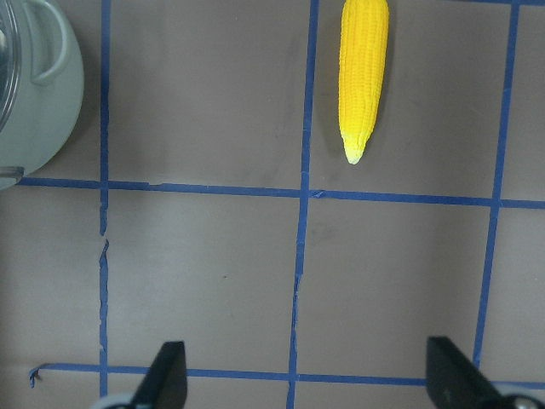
Across the image, toward the pot at pixel (40, 55), which way does the corn need to go? Left or right?
Left.
So the gripper's too far from the corn — which way should it move in the image, up or down?
Up.
